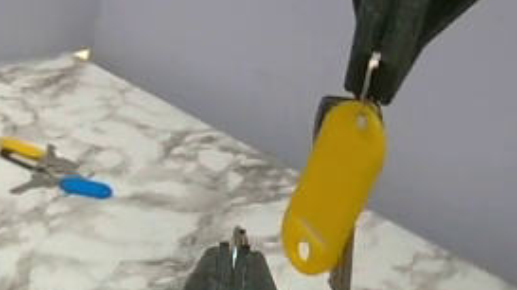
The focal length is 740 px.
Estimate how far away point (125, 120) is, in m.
0.853
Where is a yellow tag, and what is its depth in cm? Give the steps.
Location: (343, 167)
Opposite edges: (298, 270), (369, 105)
Size in pixels = √((369 − 298)² + (270 − 105)²) = 180 px
Physical size ≈ 4.8 cm
Depth = focal length × physical size ÷ size in pixels = 740 × 4.8 ÷ 180 = 19.7 cm
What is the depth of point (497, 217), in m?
0.824
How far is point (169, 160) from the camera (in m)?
0.799
